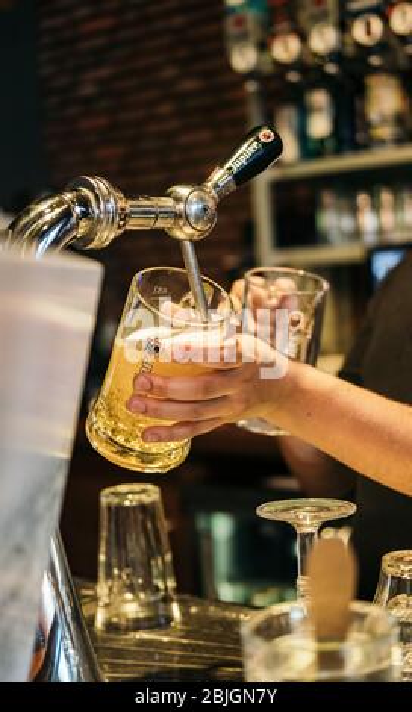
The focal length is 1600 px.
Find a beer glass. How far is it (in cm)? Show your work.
Position in the image: (156, 355)
Endpoints: (117, 464), (185, 271)
Size in pixels = sqrt((185 - 117)^2 + (464 - 271)^2) = 205 px
Actual size: about 14.0 cm
Distance = focal length * actual size / size in pixels = 1600 * 14.0 / 205 = 109.3 cm
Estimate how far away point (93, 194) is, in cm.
102.5
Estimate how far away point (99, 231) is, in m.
1.03
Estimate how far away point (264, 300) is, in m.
1.36
